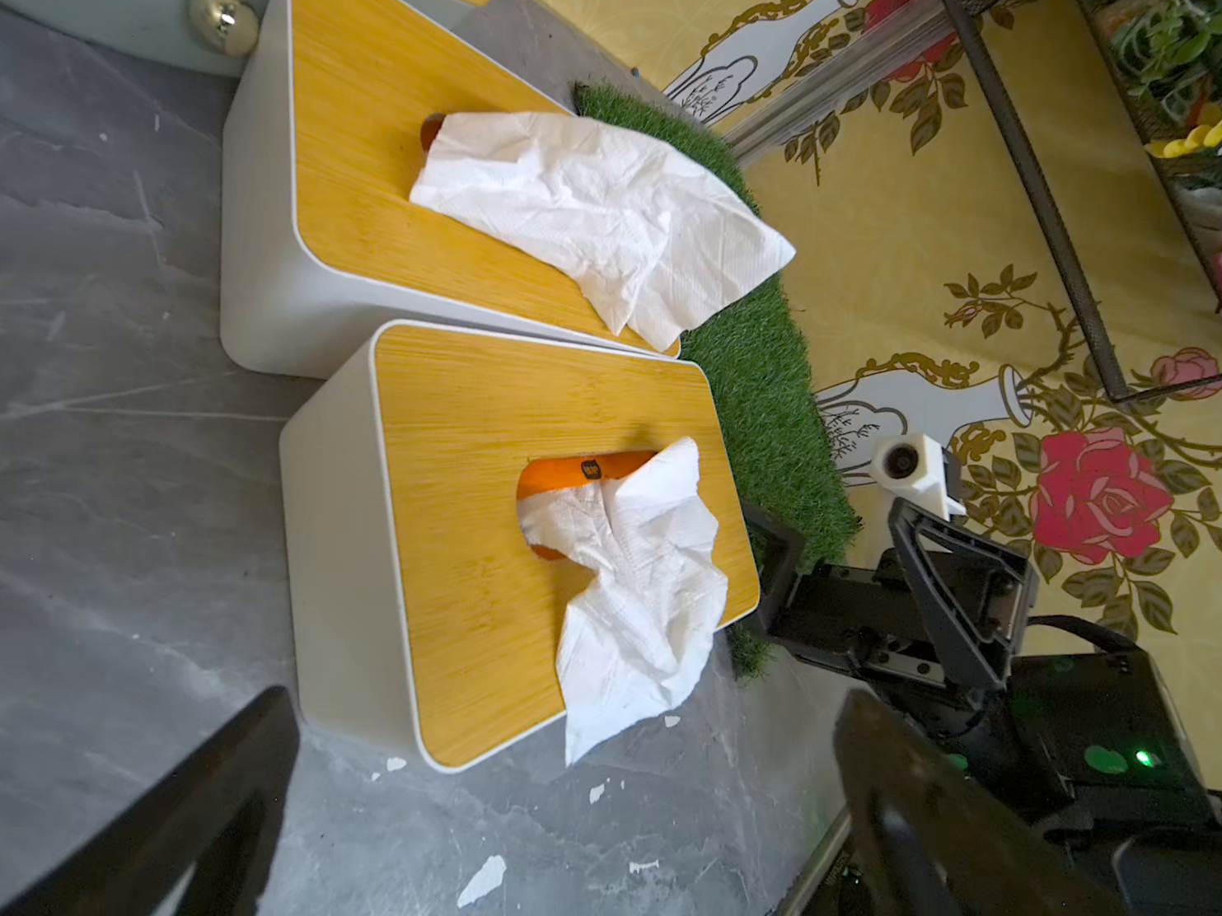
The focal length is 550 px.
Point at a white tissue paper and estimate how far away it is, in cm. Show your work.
Pixel: (578, 189)
Edges: (450, 114), (735, 300)
Apparent span = sqrt((735 - 450)^2 + (300 - 114)^2) = 340 px
Physical span ≈ 13.3 cm
Distance = focal length * physical span / apparent span = 550 * 13.3 / 340 = 21.5 cm
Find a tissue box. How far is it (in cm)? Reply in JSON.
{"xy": [430, 601], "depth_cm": 16.2}
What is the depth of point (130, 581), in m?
0.188
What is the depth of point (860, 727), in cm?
8.7
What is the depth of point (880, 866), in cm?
8.1
